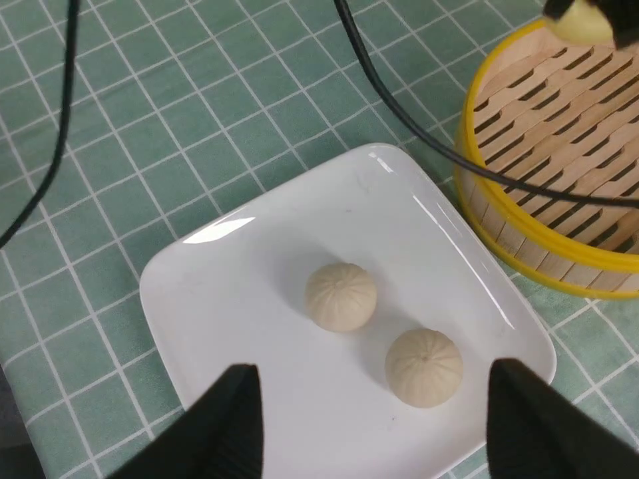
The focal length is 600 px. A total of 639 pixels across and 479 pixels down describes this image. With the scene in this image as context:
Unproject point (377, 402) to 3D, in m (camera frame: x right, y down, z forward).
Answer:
(0.041, 0.115, 0.422)

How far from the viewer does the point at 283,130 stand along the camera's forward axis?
1.768 feet

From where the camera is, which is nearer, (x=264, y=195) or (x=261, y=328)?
(x=261, y=328)

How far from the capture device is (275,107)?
1.808ft

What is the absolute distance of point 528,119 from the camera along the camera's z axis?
0.49m

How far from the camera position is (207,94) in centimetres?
56.3

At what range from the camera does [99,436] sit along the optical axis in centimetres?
43.0

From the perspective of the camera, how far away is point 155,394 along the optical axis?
441 millimetres

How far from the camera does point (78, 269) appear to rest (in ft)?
1.61

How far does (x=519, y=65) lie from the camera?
50.7 centimetres

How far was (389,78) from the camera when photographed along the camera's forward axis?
55.9cm

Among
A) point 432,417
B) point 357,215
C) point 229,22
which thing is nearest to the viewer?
point 432,417

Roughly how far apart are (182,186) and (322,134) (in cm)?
12.9

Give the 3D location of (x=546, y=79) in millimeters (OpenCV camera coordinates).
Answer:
(193, -136, 509)

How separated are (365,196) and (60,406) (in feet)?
0.90

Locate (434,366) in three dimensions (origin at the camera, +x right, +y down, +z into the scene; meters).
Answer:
(0.075, 0.083, 0.391)

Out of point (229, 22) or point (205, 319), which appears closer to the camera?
point (205, 319)

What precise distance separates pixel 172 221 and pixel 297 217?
0.10 metres

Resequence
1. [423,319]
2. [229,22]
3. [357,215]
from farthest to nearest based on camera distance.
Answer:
[229,22] → [357,215] → [423,319]

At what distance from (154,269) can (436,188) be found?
8.91 inches

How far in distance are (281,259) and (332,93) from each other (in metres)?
0.17

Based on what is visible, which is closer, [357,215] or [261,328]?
[261,328]

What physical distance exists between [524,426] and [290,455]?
341mm
